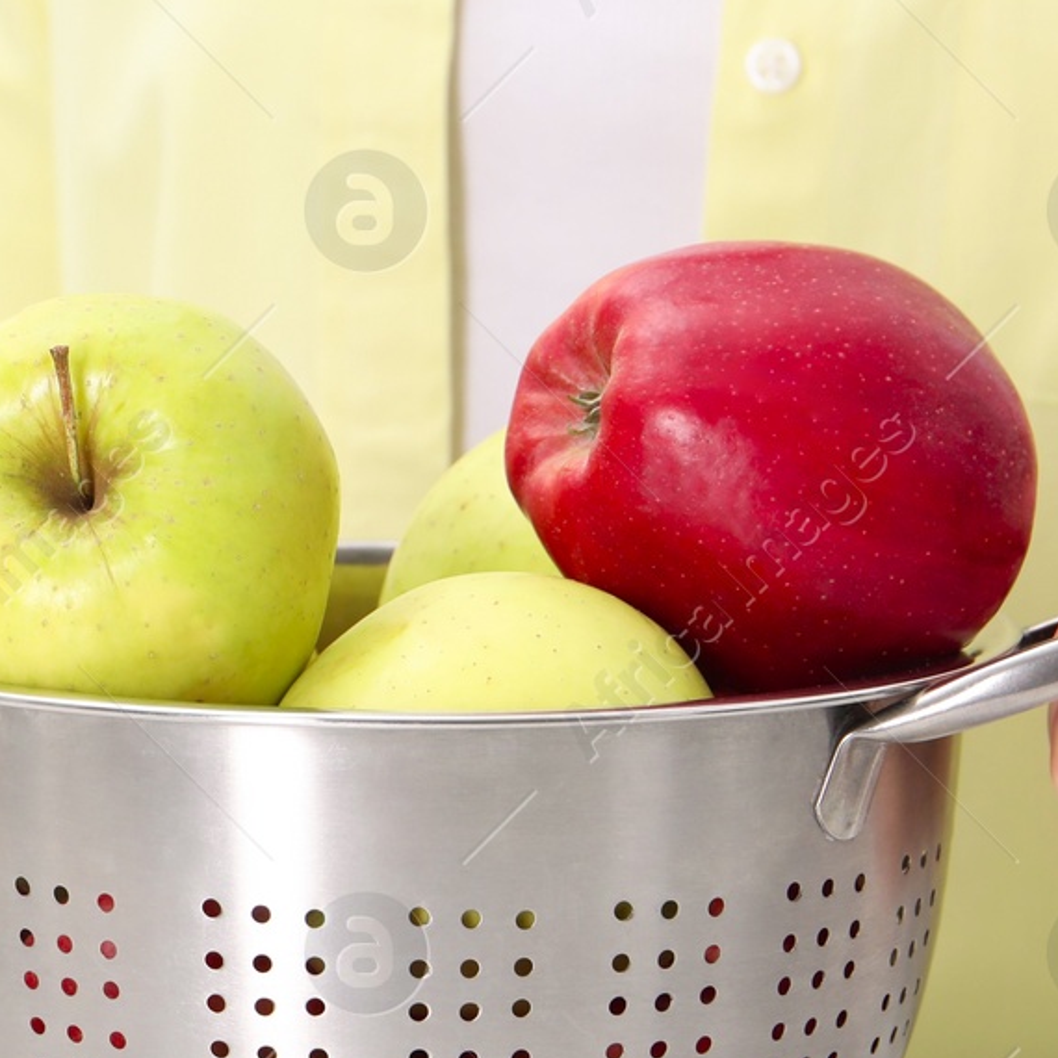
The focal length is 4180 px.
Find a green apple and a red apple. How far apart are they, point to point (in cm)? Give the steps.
Green apple: pixel (114, 509), depth ≈ 80.4 cm
Red apple: pixel (776, 463), depth ≈ 81.1 cm
Offset across the image ≈ 12.9 cm
Depth offset = 81.1 - 80.4 = 0.7 cm
Distance = √(offset across the image² + depth offset²) = √(12.9² + 0.7²) = 12.9 cm
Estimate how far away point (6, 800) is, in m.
0.793
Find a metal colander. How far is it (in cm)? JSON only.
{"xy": [396, 964], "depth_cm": 76.7}
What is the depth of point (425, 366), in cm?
117.8
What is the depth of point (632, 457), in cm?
82.2
